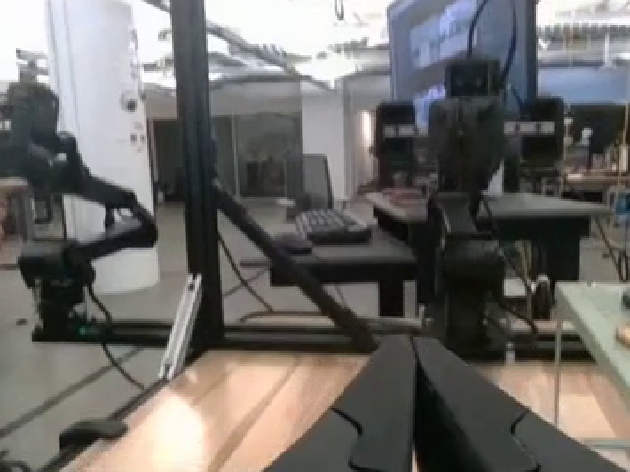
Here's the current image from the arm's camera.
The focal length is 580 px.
Please verify whether the lens is less than 1000 centimeters from pixel (380,62). Write 1 for yes and 0 for no.
1

Compare the depth of pixel (554,160) and pixel (181,102). Which is farther?
Pixel (181,102).

Which of pixel (329,217) and pixel (165,416) is at the front, depth-wise?
Pixel (165,416).

